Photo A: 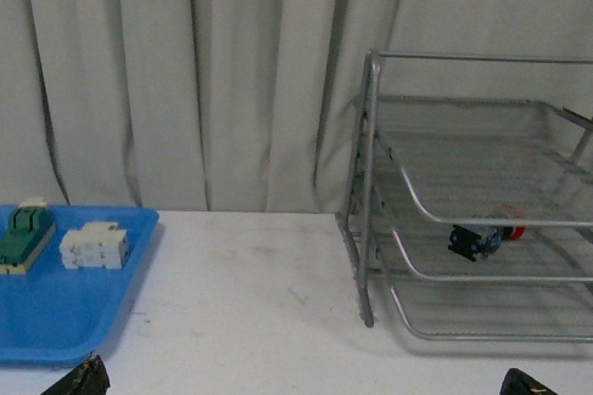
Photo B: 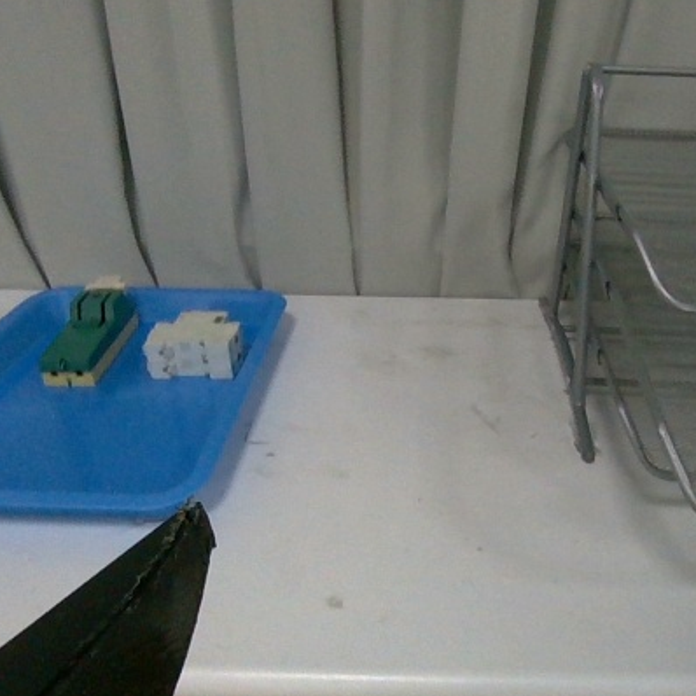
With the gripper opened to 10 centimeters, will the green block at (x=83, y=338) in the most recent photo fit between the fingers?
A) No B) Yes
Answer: B
